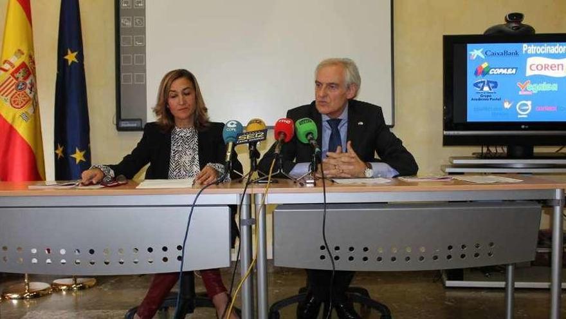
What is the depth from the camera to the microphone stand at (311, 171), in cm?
177.6
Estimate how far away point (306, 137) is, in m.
1.799
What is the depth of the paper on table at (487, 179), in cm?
184.0
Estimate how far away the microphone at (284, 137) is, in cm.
178.4
